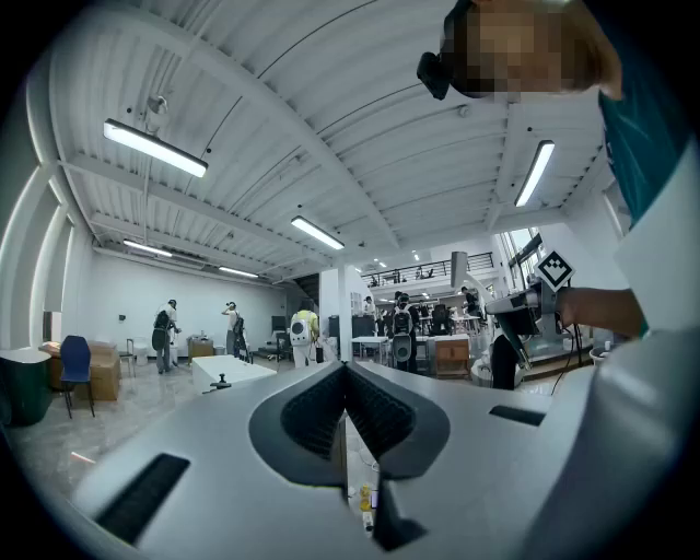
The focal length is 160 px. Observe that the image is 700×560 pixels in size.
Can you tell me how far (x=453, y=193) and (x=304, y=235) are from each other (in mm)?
2822

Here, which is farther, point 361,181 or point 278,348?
point 278,348

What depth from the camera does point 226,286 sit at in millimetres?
4612

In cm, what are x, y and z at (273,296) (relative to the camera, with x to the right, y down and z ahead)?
(-279.3, 68.3, 599.4)

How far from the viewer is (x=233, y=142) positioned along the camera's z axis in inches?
46.91

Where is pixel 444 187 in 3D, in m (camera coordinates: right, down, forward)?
(1.422, -1.340, 2.024)

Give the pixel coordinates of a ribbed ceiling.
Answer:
(329, 109)

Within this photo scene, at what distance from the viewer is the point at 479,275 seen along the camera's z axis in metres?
7.229

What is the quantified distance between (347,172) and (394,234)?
1.829 metres

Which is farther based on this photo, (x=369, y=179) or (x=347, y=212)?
(x=347, y=212)

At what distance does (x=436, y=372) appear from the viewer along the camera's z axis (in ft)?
8.790

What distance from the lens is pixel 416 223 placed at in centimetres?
303.0

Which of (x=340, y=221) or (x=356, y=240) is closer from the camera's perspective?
(x=340, y=221)

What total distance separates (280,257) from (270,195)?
2.529m

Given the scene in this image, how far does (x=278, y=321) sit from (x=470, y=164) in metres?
6.611

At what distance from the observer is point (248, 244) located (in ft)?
11.407

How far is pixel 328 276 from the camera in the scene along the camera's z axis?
5127 millimetres

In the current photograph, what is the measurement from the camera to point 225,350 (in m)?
4.109
